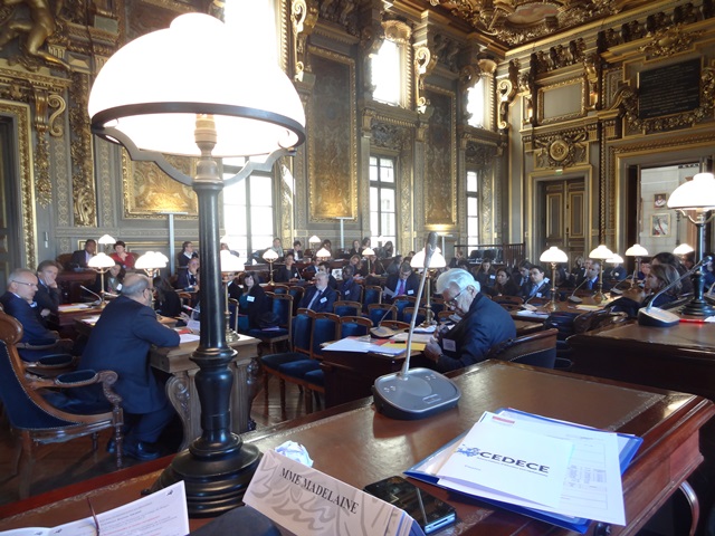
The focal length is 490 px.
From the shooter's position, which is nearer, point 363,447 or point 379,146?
point 363,447

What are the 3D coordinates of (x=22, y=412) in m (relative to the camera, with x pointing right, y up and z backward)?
(-1.80, -0.78, -2.62)

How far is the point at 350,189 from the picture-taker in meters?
11.7

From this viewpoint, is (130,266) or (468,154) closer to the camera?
(130,266)

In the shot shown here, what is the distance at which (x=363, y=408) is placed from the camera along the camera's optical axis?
1.22 m

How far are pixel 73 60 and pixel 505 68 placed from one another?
476 inches

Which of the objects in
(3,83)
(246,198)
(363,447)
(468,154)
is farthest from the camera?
(468,154)

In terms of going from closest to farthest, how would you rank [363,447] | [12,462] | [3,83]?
1. [363,447]
2. [12,462]
3. [3,83]

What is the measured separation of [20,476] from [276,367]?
1710 millimetres

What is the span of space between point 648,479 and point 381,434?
0.53 metres

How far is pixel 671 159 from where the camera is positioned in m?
11.8

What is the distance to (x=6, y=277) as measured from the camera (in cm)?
796

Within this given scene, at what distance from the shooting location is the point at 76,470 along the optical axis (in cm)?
297

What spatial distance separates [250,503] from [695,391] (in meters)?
1.89

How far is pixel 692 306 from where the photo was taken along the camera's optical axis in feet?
8.66

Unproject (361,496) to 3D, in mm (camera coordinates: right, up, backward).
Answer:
(5, -300, -639)

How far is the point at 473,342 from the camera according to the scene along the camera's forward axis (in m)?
2.41

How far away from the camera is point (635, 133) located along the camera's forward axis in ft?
41.0

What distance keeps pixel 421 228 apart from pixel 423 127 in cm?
271

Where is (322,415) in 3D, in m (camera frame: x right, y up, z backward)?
(-0.08, -0.36, -1.17)

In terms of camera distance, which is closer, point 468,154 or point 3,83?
point 3,83

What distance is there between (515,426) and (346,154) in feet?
36.1

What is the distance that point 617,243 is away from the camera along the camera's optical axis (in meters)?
12.9
